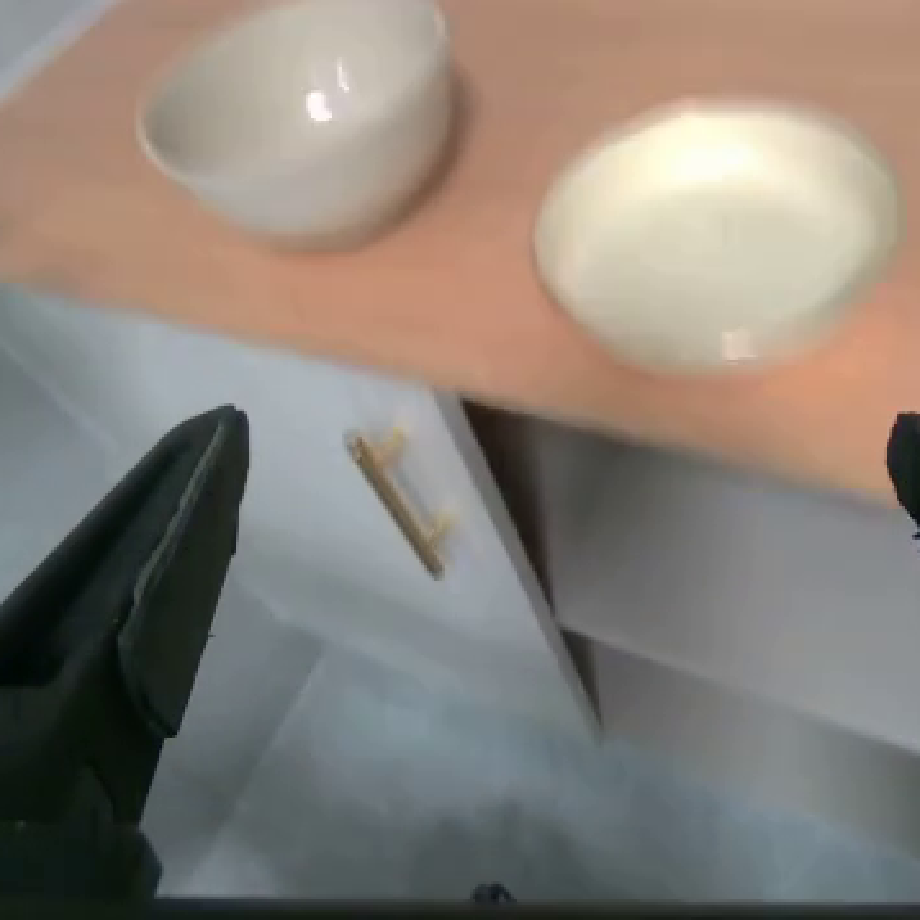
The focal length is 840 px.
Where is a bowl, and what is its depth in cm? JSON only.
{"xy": [299, 111], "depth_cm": 43.8}
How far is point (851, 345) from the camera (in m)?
0.29
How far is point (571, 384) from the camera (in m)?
0.31
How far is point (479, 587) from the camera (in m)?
0.63
